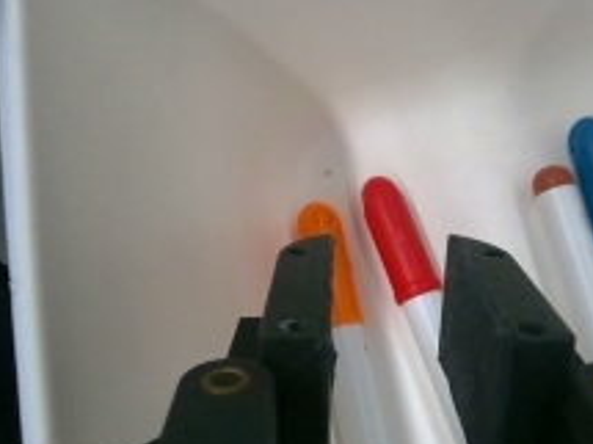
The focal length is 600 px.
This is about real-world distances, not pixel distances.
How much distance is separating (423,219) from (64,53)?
0.479 ft

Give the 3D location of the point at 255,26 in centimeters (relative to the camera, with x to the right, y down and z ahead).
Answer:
(-1.2, -5.8, 17.9)

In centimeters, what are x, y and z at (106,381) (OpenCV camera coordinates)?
(-2.8, 2.4, 9.1)

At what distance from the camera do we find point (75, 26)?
0.378ft

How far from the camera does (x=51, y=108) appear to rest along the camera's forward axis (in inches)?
4.01

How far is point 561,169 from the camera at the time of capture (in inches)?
7.97

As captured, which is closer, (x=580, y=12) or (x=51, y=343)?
(x=51, y=343)

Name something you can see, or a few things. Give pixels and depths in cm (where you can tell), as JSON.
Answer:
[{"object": "red-capped white marker", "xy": [428, 337]}, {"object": "white plastic bin", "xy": [147, 186], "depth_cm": 12.9}]

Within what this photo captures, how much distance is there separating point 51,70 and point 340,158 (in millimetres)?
140

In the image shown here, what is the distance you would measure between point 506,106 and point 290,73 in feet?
0.269

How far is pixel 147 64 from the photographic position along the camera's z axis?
0.460 ft

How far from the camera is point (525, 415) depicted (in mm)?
73

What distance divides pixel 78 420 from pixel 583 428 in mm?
67

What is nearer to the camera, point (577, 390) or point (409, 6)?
point (577, 390)

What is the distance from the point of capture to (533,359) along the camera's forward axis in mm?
71

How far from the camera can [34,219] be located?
0.090 meters

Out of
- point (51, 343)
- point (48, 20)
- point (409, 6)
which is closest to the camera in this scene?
point (51, 343)

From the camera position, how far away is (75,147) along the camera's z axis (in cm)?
10.6
